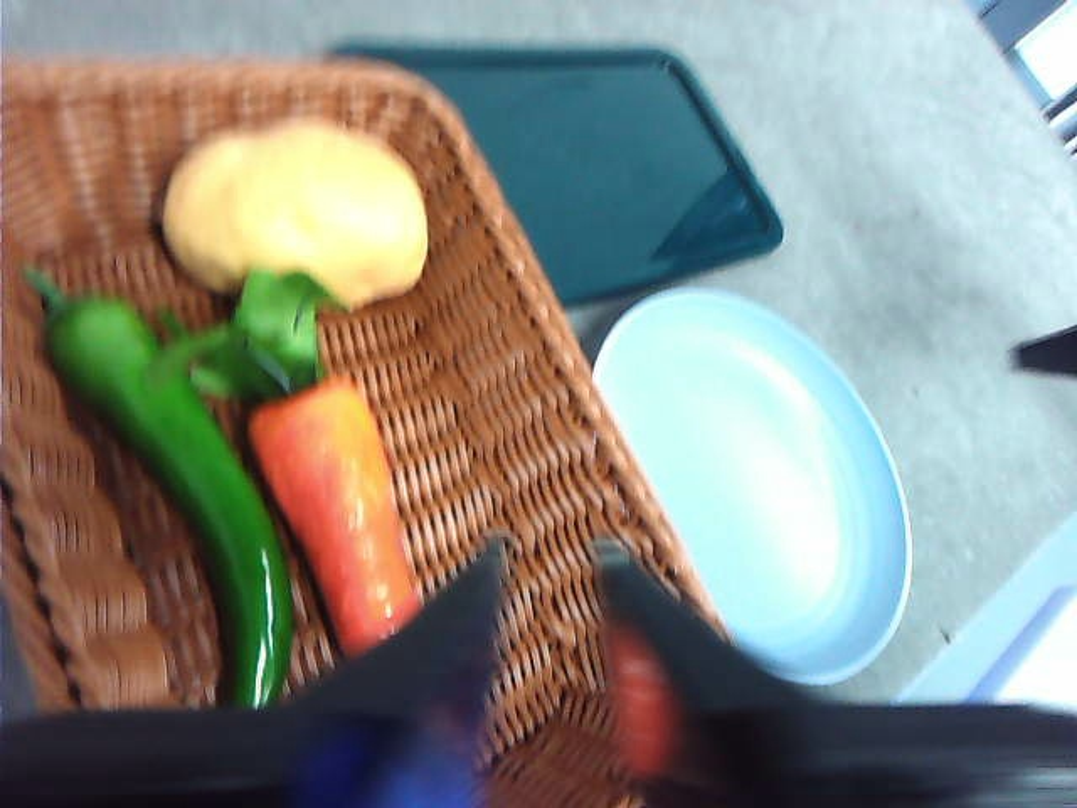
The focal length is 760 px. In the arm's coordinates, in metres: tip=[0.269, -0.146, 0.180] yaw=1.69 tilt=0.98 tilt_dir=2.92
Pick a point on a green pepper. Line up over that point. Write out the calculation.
Green pepper: at (175, 465)
Where the gripper would land: (339, 713)
Error right in the picture ~ -0.067 m
Error up in the picture ~ 0.060 m
Picture right, in the arm's axes = (cos(yaw), sin(yaw)) = (cos(1.69), sin(1.69)) = (-0.119, 0.993)
Picture up, in the arm's axes = (-sin(yaw), cos(yaw)) = (-0.993, -0.119)
Move = error right * picture right + error up * picture up = -0.067 * (-0.119, 0.993) + 0.060 * (-0.993, -0.119) = (-0.052, -0.074) m
New position = tip + move = (0.269, -0.146) + (-0.052, -0.074) = (0.217, -0.220) m
Distance to move = sqrt((-0.052)**2 + (-0.074)**2) = 0.090 m
Lined up before moving (within 0.02 m)? 0.090 >= 0.02, so no
